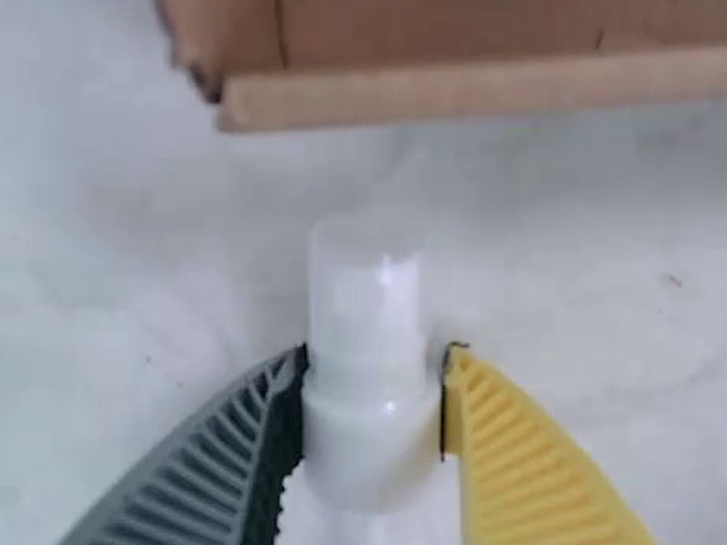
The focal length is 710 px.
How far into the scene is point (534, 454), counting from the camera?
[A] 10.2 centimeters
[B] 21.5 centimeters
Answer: A
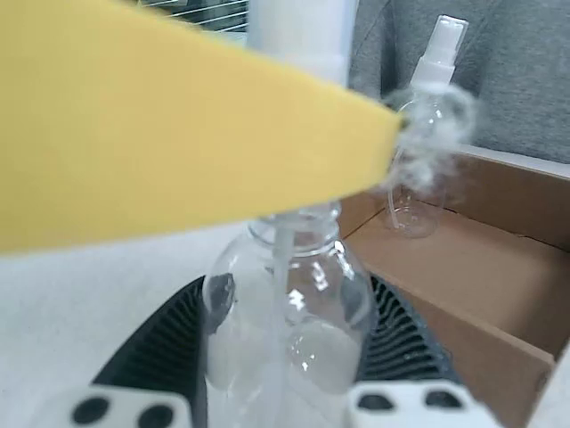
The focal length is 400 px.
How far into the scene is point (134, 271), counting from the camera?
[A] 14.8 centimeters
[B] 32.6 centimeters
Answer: B
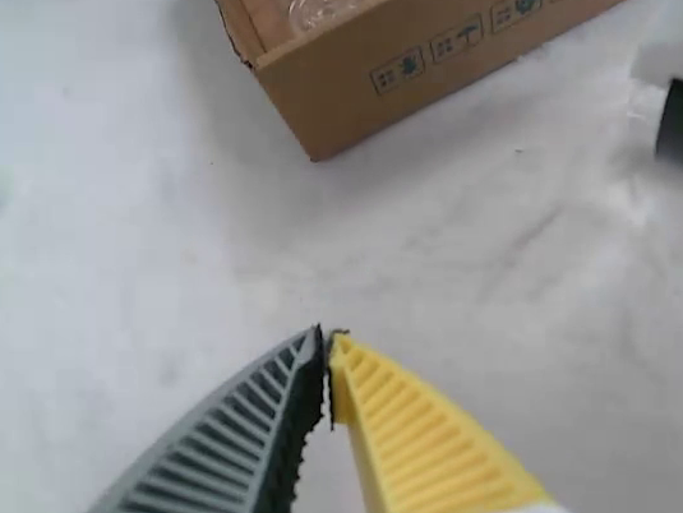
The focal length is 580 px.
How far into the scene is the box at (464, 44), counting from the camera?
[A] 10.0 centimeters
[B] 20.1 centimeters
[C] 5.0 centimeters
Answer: B
